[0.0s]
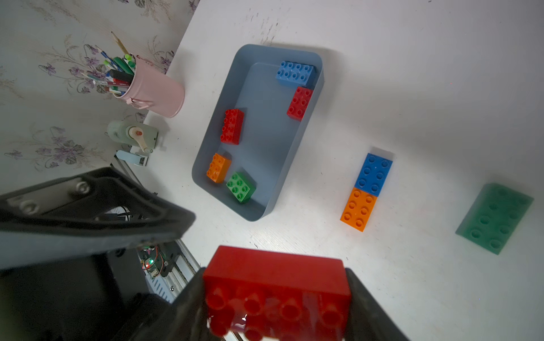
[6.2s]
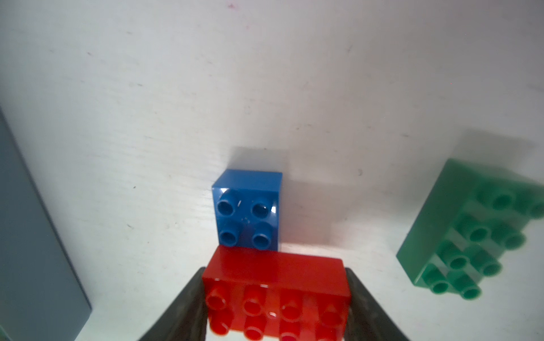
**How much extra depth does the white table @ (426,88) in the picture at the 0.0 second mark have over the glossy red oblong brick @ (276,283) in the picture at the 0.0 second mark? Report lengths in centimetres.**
18.0 cm

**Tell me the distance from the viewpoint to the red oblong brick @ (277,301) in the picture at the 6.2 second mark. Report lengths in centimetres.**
7.9 cm

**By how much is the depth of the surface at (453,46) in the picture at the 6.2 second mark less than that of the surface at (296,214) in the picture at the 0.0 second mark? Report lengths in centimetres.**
23.8 cm

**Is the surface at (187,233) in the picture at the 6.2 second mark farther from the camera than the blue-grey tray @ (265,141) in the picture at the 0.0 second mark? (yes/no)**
no

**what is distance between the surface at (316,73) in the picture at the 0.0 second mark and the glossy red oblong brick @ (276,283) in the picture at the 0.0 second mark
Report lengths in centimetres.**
33.0 cm

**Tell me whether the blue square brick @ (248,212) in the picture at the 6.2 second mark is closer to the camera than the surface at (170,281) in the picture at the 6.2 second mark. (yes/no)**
yes

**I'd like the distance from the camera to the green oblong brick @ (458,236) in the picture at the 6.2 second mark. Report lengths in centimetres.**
9.1 cm

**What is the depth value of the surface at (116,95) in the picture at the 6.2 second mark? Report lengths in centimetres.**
9.1 cm

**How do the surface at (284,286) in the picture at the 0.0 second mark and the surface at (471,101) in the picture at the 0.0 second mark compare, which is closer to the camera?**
the surface at (284,286) in the picture at the 0.0 second mark

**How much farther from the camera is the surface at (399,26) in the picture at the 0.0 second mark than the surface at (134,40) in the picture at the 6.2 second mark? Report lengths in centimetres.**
20.3 cm

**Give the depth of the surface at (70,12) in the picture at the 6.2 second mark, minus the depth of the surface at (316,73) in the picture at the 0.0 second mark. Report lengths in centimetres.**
-25.2 cm

